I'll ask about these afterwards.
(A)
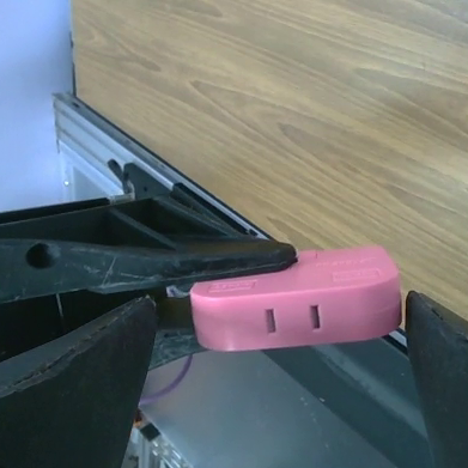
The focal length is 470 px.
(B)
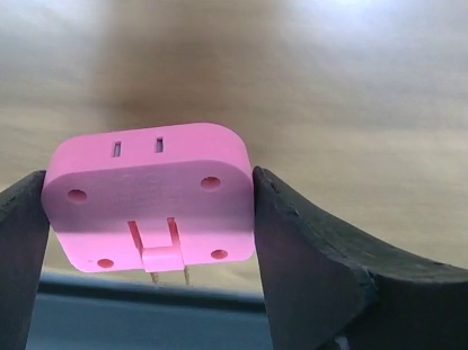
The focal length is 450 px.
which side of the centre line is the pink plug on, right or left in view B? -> left
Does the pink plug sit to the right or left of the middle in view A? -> right
